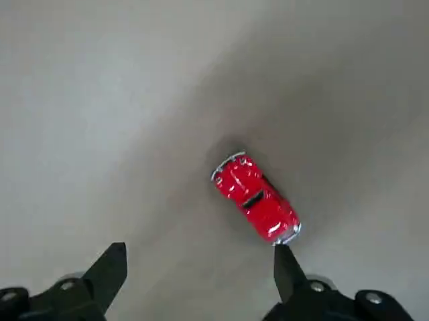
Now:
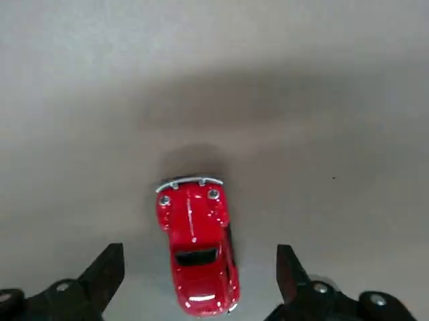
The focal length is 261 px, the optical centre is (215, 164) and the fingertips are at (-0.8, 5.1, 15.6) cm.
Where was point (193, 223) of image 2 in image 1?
[241, 183]
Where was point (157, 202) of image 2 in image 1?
[215, 184]
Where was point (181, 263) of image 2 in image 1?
[247, 208]
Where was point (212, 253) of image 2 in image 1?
[261, 195]
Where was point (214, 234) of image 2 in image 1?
[257, 184]
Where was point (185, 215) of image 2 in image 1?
[234, 182]
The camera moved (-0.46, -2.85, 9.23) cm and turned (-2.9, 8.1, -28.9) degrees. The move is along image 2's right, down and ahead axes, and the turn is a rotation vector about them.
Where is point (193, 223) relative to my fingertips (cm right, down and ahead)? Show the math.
Same point in image 1: (241, 183)
Lens distortion: small
Corrected for the turn = (241, 183) rotated by (2.9, -8.1, 28.9) degrees = (196, 171)
Shift in y = 171 - 223 = -52 px
Pixels from centre = 171 - 164 = 7 px
Depth = (focal length * move down - pixels from centre * move ahead) / shift = (261 * (-2.85) - 7 * 9.23) / (-52) = (-743.85 - 64.61) / (-52) = -808.46 / (-52) = 15.5 cm
Right of the camera = (x - centre x) * depth / focal length = (193 - 215) * 15.5 / 261 = -1.3 cm
Down from the camera = (y - centre y) * depth / focal length = (223 - 164) * 15.5 / 261 = 3.5 cm
Offset = (right, down, depth) - fingertips = (-1.3, 3.5, 15.5) - (-0.8, 5.1, 15.6) = (-0.5, -1.6, -0.1) cm
Between the fingers? maybe
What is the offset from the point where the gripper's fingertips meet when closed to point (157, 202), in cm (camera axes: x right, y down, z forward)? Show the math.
Same point in image 1: (215, 184)
Lens distortion: small
Corrected for the turn = (215, 184) rotated by (2.9, -8.1, 28.9) degrees = (173, 160)
Shift in y = 160 - 202 = -42 px
Pixels from centre = 160 - 164 = -4 px
Depth = (focal length * move down - pixels from centre * move ahead) / shift = (261 * (-2.85) - (-4) * 9.23) / (-42) = (-743.85 - (-36.92)) / (-42) = -706.93 / (-42) = 16.8 cm
Right of the camera = (x - centre x) * depth / focal length = (157 - 215) * 16.8 / 261 = -3.7 cm
Down from the camera = (y - centre y) * depth / focal length = (202 - 164) * 16.8 / 261 = 2.4 cm
Offset = (right, down, depth) - fingertips = (-3.7, 2.4, 16.8) - (-0.8, 5.1, 15.6) = (-2.9, -2.7, 1.2) cm
Between the fingers? no
